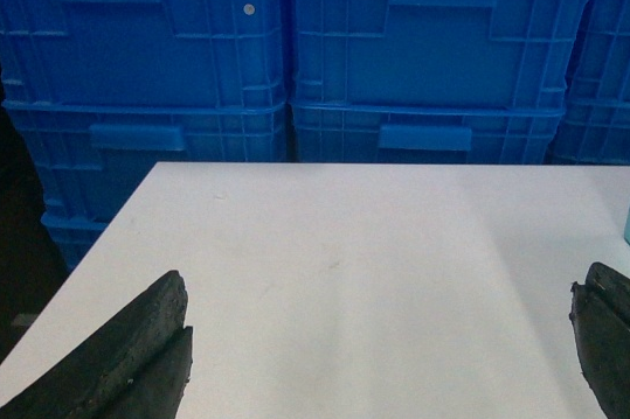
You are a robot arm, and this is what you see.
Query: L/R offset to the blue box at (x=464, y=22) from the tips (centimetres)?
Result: right 11.7
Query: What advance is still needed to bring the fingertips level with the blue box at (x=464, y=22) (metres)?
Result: 0.427
